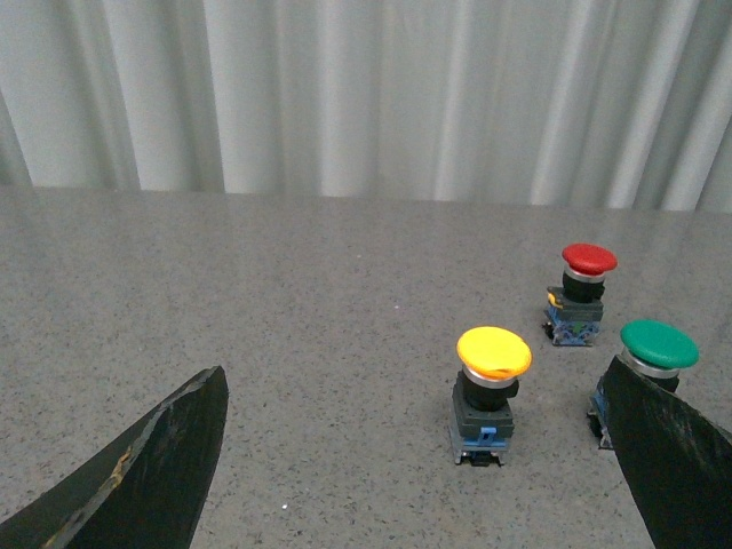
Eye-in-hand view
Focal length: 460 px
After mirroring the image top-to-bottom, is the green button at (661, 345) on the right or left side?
right
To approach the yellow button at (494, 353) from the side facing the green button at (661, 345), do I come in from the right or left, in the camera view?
right
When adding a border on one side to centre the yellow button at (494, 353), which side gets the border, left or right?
right
